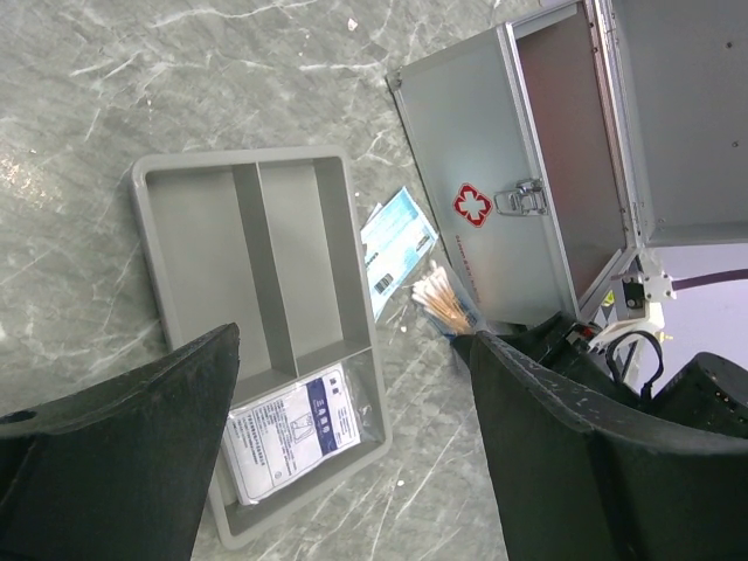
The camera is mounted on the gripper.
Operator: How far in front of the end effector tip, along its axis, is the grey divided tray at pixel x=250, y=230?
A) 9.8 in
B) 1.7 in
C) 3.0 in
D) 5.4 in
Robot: D
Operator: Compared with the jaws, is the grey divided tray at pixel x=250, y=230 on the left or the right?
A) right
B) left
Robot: B
